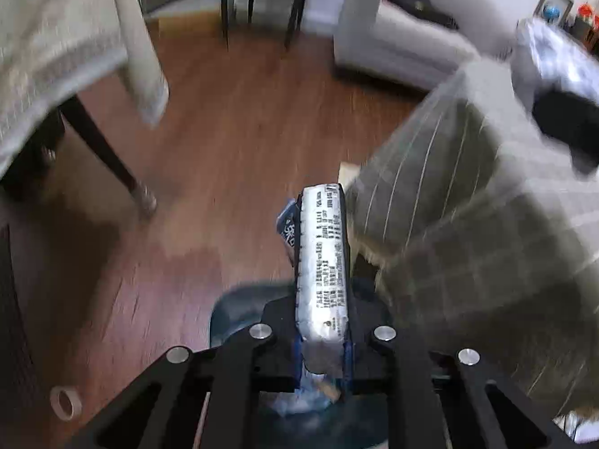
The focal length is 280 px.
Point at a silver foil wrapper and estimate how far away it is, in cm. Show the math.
Location: (322, 266)
Edges: (297, 280), (346, 280)
Size in the image = 346 − 297 = 49 px
Physical size ≈ 1.7 cm
Distance from the camera = focal length × physical size ÷ size in the image = 280 × 1.7 ÷ 49 = 9.7 cm
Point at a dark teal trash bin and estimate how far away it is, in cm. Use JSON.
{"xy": [234, 307], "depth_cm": 30.5}
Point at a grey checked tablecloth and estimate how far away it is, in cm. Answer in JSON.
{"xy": [504, 226], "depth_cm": 15.8}
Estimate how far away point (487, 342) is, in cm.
18.3
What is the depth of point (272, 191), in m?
0.739
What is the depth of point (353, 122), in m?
0.977
